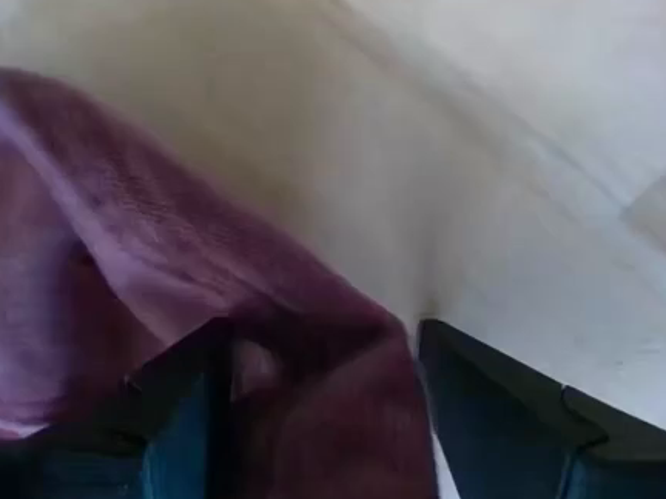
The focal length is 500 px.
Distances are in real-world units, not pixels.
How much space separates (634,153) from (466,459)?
63 millimetres

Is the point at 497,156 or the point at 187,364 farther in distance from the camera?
the point at 497,156

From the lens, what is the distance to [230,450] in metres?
0.099

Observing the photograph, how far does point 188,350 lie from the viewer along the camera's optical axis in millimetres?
84

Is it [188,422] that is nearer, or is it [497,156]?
[188,422]

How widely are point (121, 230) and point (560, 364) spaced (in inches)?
3.85

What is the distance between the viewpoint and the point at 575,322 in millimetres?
104

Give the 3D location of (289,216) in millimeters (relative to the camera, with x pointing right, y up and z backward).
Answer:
(-10, 8, -116)

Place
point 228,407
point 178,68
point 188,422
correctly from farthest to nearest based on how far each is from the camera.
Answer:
1. point 178,68
2. point 228,407
3. point 188,422

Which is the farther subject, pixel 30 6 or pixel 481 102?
pixel 30 6

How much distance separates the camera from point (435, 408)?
100mm

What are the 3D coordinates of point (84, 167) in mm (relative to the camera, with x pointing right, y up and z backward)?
(-56, 18, -108)

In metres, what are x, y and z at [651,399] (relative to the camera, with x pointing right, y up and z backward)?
(0.063, -0.030, -0.103)

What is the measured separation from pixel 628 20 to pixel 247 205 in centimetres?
8.3

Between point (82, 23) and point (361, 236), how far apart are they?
0.089 m

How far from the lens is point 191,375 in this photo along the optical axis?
74mm

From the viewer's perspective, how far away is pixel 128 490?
4.9cm

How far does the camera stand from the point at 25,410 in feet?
0.380

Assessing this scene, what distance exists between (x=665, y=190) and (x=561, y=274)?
0.023m

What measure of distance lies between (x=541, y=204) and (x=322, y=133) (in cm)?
4.7

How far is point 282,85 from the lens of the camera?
111 millimetres

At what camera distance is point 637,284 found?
0.099 m

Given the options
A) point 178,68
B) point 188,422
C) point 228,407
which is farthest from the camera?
point 178,68
